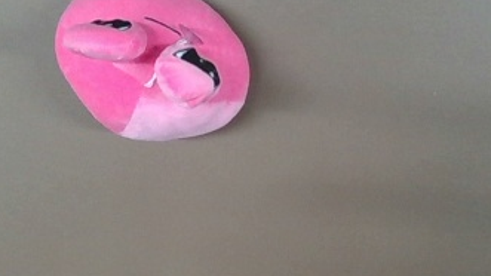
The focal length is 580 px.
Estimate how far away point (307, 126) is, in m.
0.618
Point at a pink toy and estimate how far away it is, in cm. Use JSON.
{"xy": [149, 58], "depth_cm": 45.9}
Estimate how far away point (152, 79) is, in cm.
46.8
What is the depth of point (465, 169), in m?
0.620
